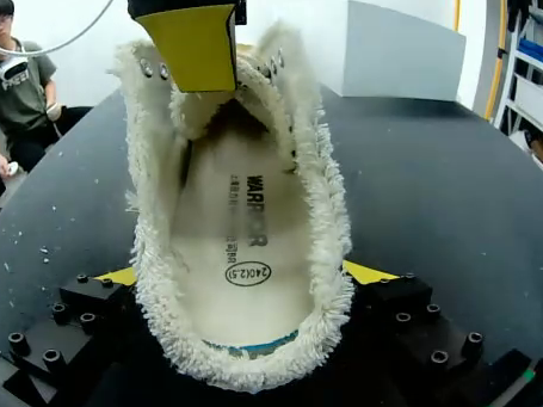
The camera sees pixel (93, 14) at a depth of 78.9 cm.
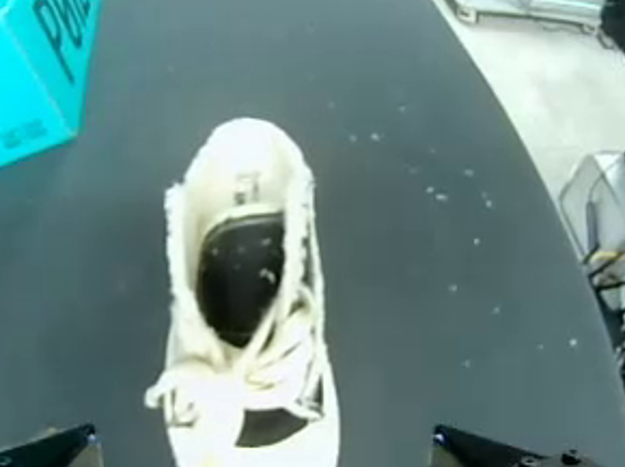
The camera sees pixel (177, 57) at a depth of 44.3 cm.
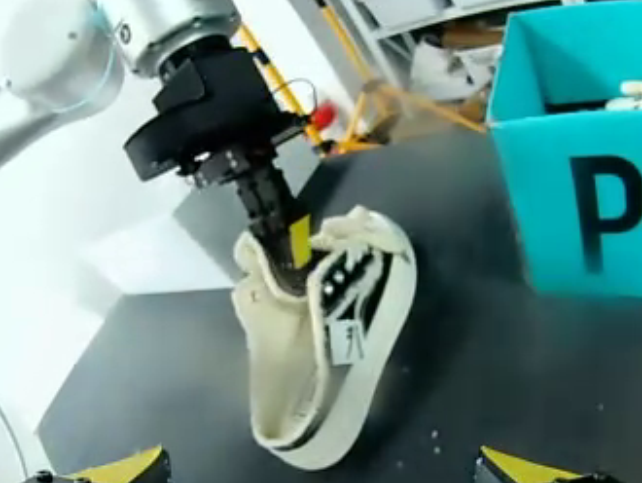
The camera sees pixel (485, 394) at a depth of 26.5 cm.
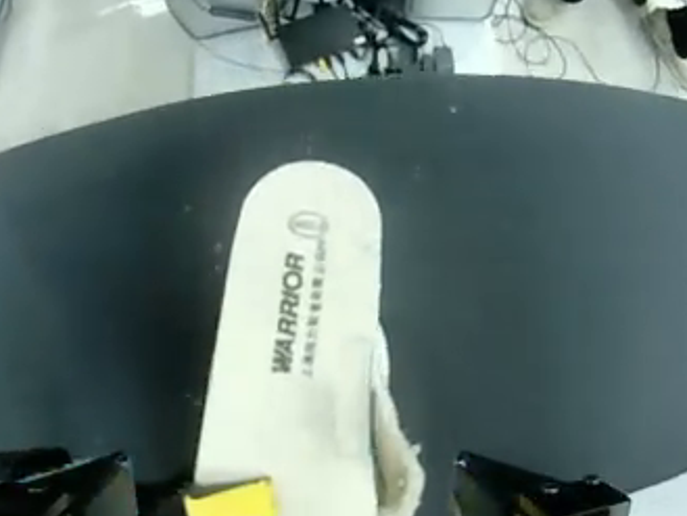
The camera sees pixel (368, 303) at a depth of 19.0 cm.
